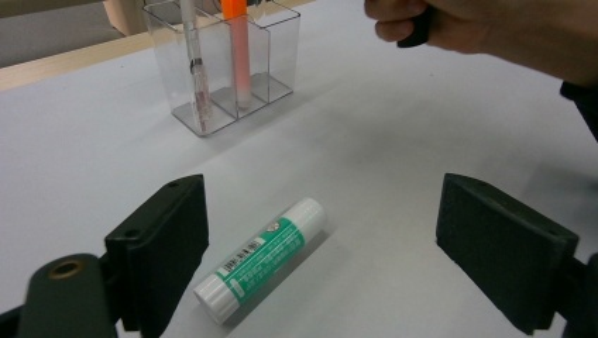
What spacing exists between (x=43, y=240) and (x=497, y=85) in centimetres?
50.5

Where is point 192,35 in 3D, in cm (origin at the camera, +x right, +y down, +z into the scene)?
(-7.7, -9.7, 22.1)

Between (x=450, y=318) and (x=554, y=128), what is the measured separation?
0.285 metres

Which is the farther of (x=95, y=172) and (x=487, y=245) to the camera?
(x=95, y=172)

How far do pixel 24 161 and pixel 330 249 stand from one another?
0.855ft

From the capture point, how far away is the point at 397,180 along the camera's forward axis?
0.270m

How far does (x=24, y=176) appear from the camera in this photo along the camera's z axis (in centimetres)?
24.2

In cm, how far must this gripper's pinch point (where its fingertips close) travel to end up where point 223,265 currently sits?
10.3

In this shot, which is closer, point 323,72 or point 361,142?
point 361,142

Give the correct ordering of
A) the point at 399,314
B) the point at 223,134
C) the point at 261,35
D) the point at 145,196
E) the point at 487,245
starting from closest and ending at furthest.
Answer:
the point at 487,245
the point at 399,314
the point at 145,196
the point at 261,35
the point at 223,134

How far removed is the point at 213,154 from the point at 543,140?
0.346 metres

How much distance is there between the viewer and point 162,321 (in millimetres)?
68

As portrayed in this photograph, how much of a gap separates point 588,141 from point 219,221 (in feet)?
1.303

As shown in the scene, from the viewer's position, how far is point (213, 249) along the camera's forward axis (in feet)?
0.694

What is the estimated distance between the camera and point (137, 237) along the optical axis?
62mm

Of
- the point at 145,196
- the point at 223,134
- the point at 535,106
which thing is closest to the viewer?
the point at 145,196

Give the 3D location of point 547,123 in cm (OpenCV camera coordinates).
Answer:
(28.8, -5.3, 35.1)

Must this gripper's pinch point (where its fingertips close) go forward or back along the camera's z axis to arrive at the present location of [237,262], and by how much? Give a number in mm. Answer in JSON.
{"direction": "forward", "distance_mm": 68}

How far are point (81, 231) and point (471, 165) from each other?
1.086 feet

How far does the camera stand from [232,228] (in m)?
0.224

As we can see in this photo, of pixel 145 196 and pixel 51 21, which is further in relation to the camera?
pixel 51 21

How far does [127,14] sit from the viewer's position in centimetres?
164.2

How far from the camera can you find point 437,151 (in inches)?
11.88

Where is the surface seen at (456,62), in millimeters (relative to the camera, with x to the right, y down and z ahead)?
(227, -154, 440)

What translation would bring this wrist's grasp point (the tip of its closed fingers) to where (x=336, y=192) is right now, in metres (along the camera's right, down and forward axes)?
(0.022, 0.012, 0.142)

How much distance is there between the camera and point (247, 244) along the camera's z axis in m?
0.196

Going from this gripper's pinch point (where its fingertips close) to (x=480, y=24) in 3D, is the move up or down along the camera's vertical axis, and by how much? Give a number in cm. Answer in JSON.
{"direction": "up", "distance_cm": 10.8}
